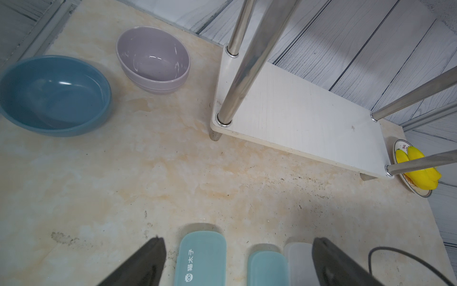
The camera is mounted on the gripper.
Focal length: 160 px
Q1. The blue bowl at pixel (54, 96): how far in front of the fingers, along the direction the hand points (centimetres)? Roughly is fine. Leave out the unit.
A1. 19

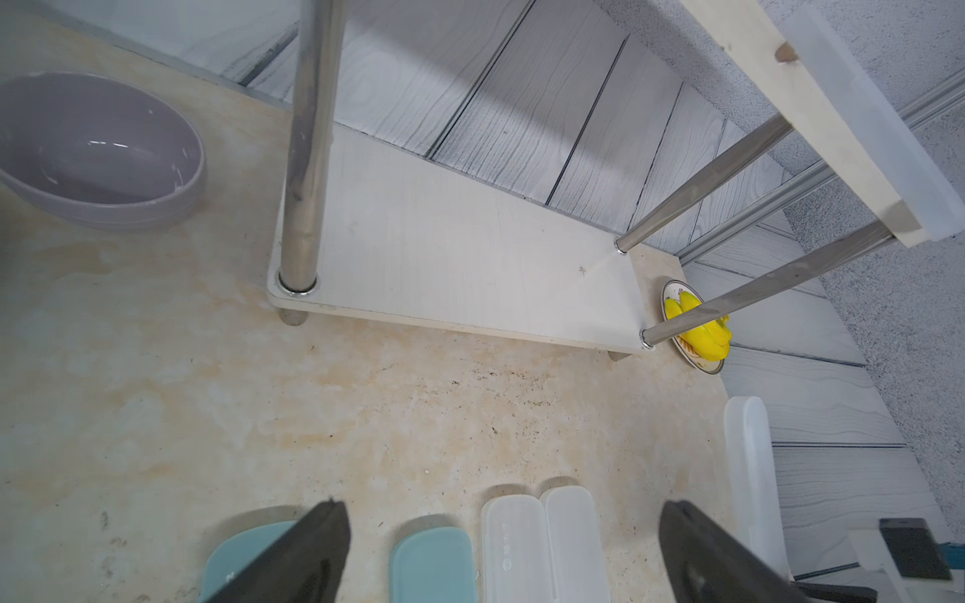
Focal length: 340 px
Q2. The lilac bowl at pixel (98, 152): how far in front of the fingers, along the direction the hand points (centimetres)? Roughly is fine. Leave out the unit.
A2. 24

